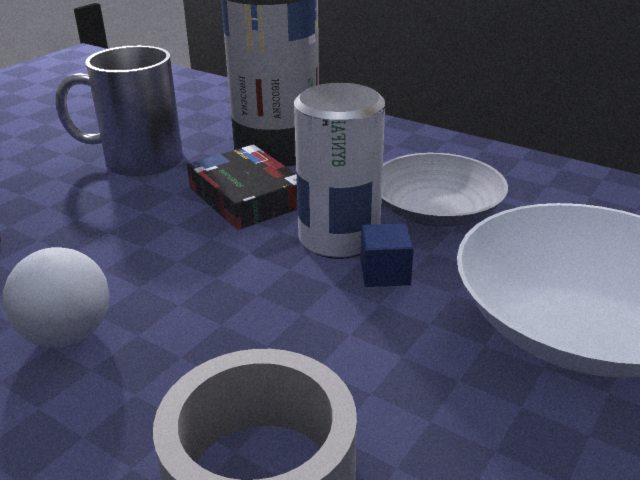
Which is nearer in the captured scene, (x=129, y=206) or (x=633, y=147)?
(x=129, y=206)

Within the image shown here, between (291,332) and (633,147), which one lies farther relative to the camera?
(633,147)

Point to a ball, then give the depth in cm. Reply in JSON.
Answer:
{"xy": [56, 297], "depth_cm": 42.2}

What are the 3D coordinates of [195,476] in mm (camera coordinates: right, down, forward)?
(-56, 106, 313)

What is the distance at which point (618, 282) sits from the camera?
0.499m

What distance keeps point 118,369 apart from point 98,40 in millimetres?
3022

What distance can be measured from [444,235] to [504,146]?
7.52 inches

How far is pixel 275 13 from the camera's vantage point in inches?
23.66

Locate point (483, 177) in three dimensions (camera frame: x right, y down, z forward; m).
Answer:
(0.145, -0.055, 0.618)

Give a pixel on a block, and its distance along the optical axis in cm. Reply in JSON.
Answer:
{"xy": [386, 255], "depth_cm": 49.7}

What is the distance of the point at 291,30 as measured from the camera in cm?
61.3

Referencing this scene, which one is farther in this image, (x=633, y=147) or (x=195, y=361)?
(x=633, y=147)

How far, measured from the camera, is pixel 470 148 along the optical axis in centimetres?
71.1

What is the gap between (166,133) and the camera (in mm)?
661

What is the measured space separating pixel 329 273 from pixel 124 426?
193mm

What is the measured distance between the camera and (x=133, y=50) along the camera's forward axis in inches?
26.62

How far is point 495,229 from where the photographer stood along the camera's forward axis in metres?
0.505

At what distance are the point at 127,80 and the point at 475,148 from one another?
0.346 meters

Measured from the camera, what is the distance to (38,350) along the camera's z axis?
0.458 metres
